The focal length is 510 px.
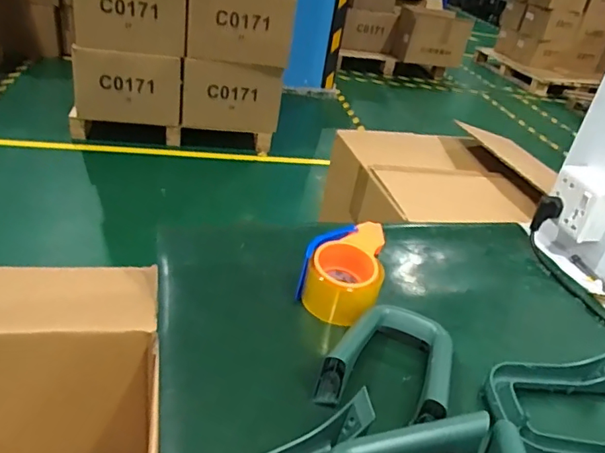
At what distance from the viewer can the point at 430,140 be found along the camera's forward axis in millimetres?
1234

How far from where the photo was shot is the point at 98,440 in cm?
64.8

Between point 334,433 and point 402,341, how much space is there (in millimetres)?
182

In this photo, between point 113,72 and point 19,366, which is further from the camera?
point 113,72

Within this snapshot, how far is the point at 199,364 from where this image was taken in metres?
0.556

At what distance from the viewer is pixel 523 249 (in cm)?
82.3

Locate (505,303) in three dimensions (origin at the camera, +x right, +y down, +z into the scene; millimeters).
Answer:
(293, 111, 743)

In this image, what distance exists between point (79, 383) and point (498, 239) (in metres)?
0.657

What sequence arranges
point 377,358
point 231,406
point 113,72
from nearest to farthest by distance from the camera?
point 231,406 < point 377,358 < point 113,72

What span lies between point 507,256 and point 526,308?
10.2 cm

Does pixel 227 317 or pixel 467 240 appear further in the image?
pixel 467 240

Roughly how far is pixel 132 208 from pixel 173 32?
869mm

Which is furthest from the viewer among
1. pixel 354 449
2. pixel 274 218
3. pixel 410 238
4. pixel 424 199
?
pixel 274 218

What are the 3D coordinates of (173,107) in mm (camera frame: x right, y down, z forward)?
(-620, -573, 2419)

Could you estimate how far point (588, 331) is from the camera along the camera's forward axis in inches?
27.36

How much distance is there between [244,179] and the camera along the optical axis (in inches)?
92.48

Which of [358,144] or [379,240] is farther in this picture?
[358,144]

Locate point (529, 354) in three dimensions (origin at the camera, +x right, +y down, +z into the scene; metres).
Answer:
(0.301, 0.170, 0.683)

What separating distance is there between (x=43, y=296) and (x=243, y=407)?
30.7 centimetres

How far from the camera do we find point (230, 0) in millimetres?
2238

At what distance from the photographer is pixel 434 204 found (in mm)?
945

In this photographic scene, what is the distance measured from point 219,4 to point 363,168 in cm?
156.8

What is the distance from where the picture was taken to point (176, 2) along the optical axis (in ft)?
7.211
